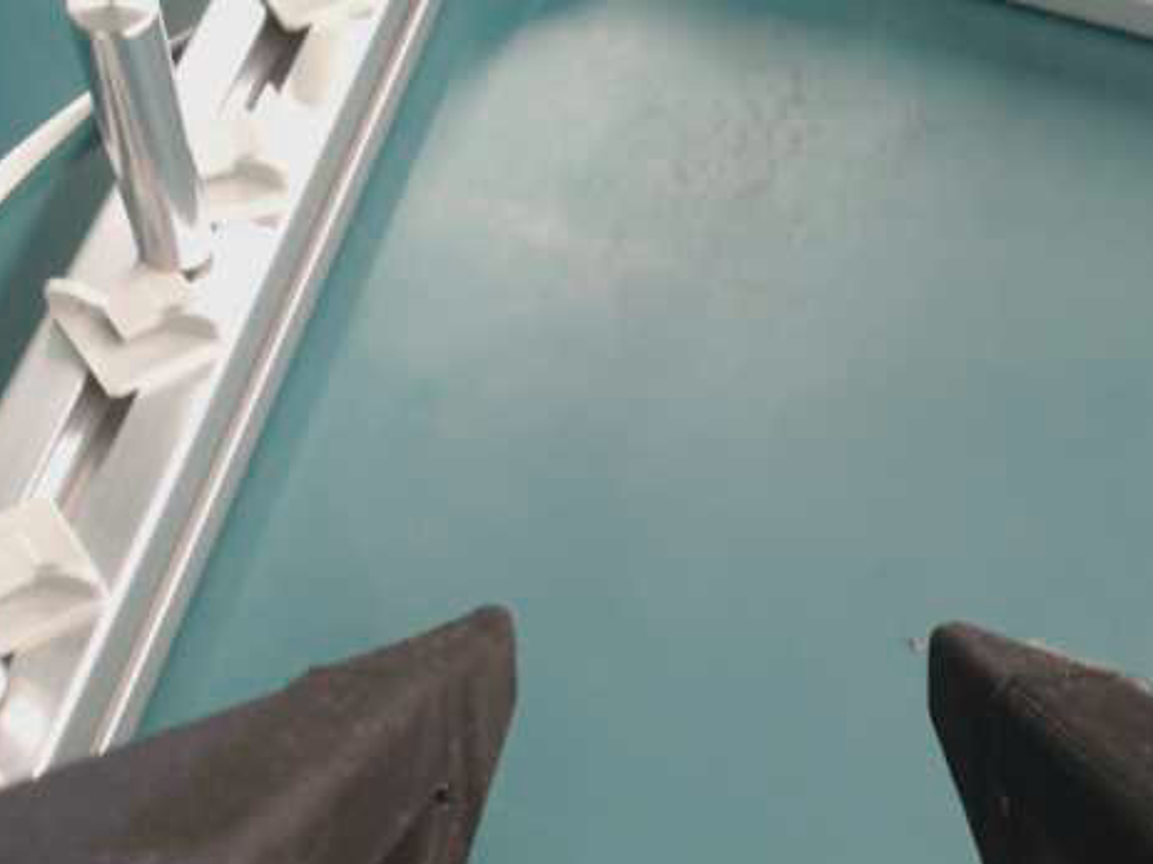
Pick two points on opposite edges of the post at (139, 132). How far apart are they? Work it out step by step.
Real size ~ 1.1 cm
Opposite edges: (106, 142), (182, 120)
Size in the image = sqrt((182 - 106)**2 + (142 - 120)**2) = 79 px
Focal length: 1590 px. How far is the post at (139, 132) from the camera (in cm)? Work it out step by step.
Distance = focal length * real size / size in the image = 1590 * 1.1 / 79 = 22.1 cm
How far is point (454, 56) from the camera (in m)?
0.318
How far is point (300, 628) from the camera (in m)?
0.260
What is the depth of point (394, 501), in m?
0.273
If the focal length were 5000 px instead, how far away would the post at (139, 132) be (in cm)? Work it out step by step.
Distance = focal length * real size / size in the image = 5000 * 1.1 / 79 = 69.6 cm
